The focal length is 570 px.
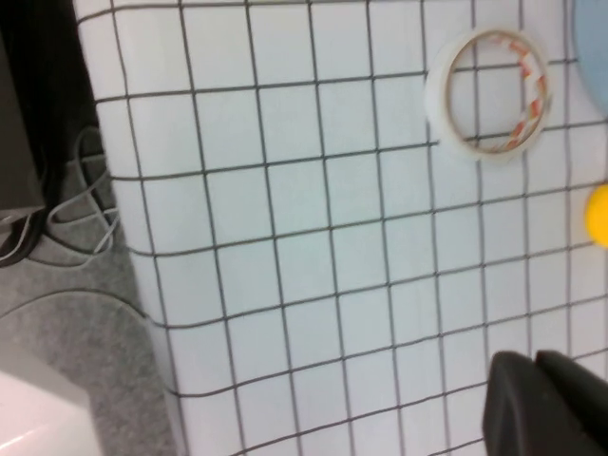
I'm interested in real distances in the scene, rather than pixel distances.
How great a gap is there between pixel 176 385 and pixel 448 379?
0.208 meters

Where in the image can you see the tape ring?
[488,91]

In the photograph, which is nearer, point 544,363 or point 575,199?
point 544,363

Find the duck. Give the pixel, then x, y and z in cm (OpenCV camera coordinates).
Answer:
(598,213), at (23.3, -1.6, 44.6)

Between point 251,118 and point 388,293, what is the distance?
6.27 inches

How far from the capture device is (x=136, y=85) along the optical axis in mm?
342

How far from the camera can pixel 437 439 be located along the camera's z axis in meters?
0.453

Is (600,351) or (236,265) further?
(600,351)

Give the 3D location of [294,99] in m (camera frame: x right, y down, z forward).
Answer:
(-0.002, -0.088, 0.371)

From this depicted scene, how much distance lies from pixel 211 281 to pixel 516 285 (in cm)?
24.0

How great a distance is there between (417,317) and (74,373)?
3.351 ft

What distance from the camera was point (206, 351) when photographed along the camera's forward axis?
0.383 m

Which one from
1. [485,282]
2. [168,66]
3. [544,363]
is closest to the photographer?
[544,363]

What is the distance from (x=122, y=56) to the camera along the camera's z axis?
0.338 m

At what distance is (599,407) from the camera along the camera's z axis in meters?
0.090

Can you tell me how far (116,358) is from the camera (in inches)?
49.74

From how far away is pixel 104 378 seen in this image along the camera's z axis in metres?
1.263

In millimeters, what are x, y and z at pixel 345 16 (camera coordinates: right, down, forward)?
(32, -141, 373)

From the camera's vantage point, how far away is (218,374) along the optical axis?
0.388 metres
